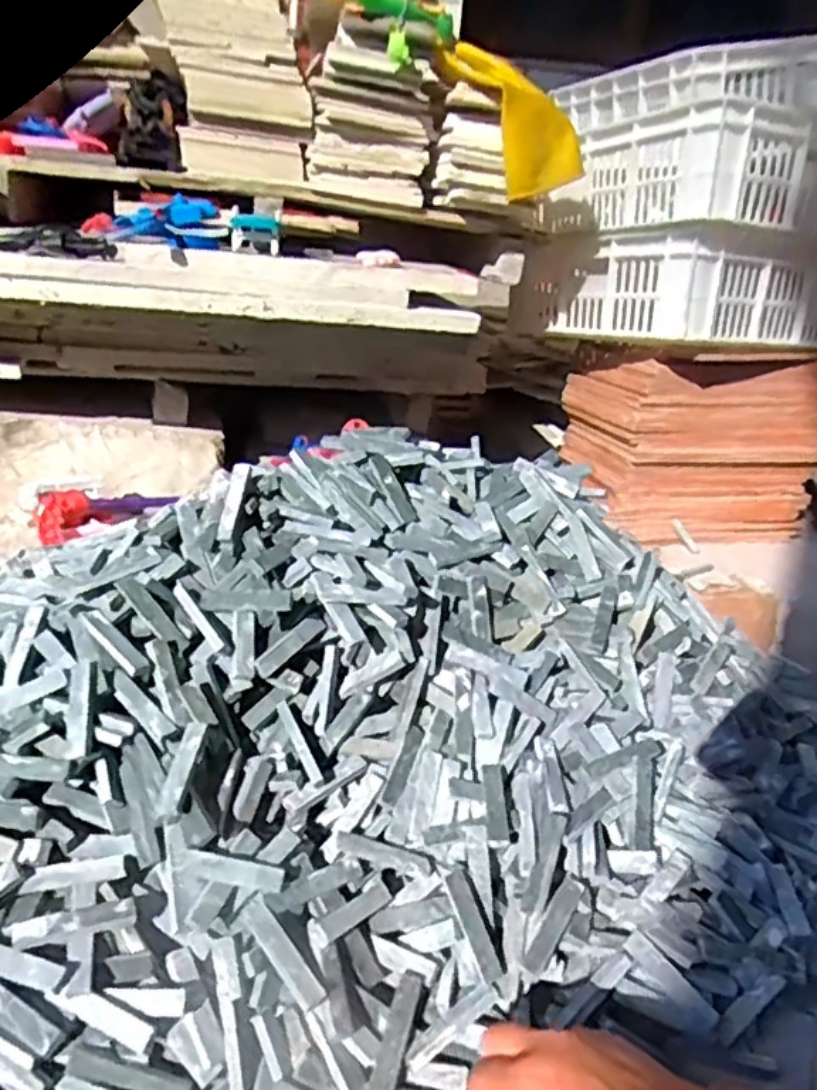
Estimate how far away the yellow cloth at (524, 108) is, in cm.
92.0
